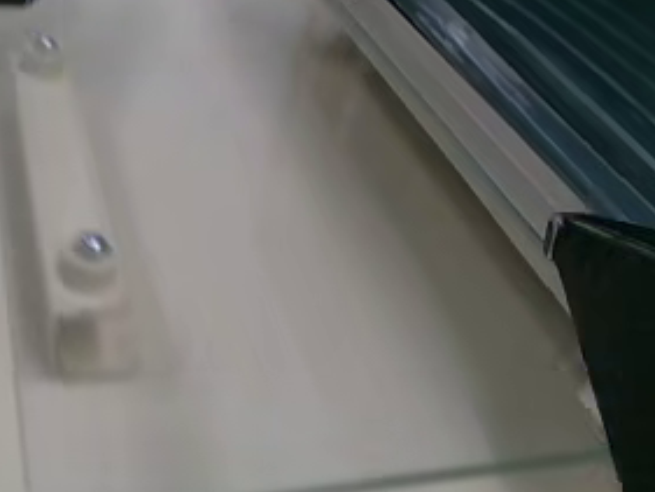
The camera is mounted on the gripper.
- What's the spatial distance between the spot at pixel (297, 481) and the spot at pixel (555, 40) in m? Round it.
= 0.21
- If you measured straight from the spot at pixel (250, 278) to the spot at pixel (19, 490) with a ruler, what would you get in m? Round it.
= 0.09
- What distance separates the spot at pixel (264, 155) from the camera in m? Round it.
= 0.31
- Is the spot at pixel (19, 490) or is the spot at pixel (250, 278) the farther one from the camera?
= spot at pixel (250, 278)
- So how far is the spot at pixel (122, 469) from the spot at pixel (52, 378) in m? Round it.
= 0.03
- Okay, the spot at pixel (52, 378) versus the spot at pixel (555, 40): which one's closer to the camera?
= spot at pixel (52, 378)
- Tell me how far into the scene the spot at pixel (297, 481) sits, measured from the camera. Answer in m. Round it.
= 0.21
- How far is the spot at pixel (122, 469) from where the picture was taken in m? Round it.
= 0.20
